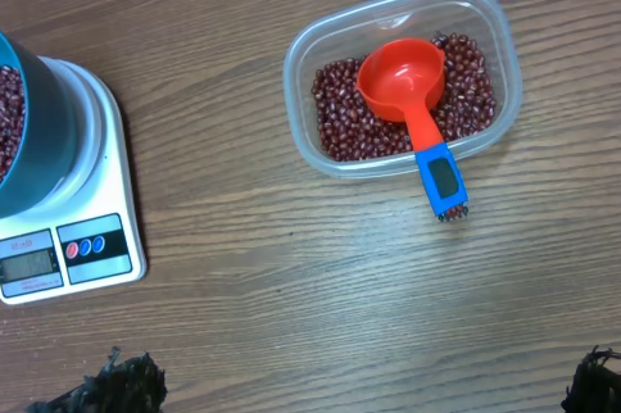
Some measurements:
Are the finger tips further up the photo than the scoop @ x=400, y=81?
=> No.
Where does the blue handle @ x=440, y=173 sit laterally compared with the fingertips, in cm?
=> Roughly 4.3 cm to the right for the blue handle @ x=440, y=173.
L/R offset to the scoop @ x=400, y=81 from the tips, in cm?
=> Probably 2.3 cm to the right.
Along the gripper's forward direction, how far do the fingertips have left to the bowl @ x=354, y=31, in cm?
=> Roughly 26.2 cm.
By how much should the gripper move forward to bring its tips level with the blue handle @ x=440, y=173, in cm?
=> Something like 18.0 cm.
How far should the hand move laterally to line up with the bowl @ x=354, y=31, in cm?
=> Roughly 1.3 cm to the left for the bowl @ x=354, y=31.
